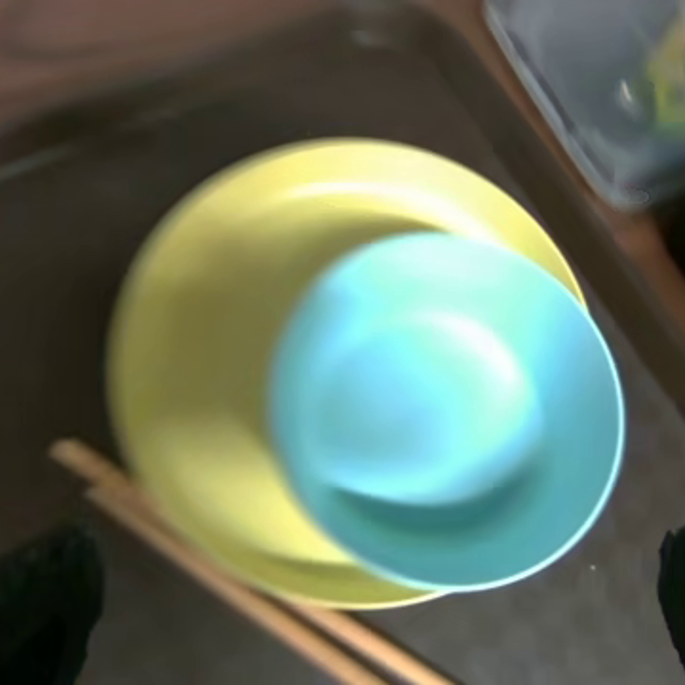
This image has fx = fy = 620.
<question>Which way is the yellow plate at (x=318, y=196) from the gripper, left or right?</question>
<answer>left</answer>
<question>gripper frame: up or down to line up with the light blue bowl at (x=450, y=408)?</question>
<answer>down</answer>
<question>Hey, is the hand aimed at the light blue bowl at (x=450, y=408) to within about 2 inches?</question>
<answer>no</answer>
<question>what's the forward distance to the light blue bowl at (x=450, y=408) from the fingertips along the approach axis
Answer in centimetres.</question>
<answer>14.1 centimetres</answer>
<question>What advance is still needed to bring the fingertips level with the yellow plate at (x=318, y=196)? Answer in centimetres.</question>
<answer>19.0 centimetres</answer>
